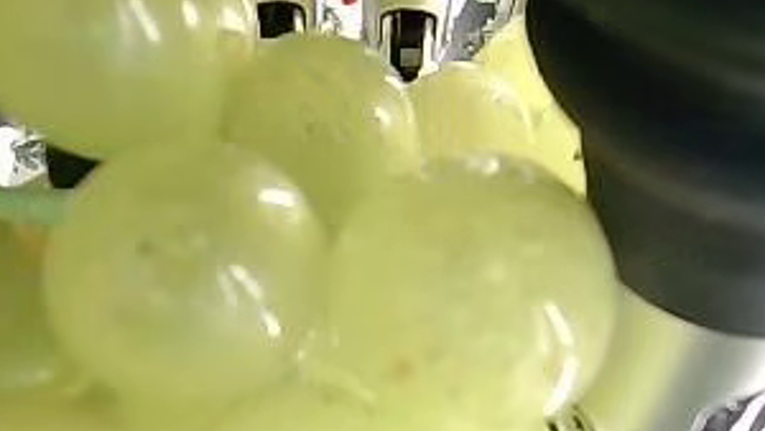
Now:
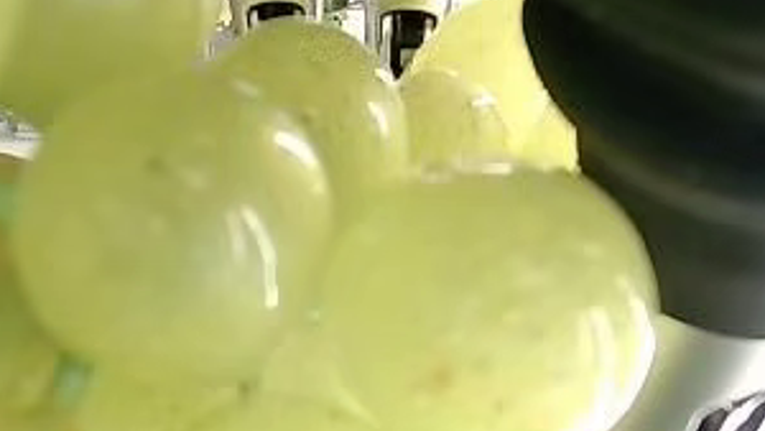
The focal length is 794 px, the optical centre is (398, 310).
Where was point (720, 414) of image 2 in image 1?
on the gripper
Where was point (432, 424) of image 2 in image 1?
moved
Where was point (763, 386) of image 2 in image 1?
on the gripper
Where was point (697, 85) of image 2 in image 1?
on the gripper
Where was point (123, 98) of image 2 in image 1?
moved
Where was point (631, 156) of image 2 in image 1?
on the gripper
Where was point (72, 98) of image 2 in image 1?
moved
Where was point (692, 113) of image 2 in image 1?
on the gripper
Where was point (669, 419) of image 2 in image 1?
on the gripper
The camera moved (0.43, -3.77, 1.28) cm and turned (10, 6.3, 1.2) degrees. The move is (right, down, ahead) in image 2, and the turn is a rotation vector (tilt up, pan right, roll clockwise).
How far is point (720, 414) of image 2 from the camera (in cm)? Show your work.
In image 1: it moves with the camera, so can't triangulate
Depth ≈ 9.9 cm
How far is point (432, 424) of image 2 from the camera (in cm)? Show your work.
In image 1: it moved, so can't triangulate
Depth ≈ 7.5 cm
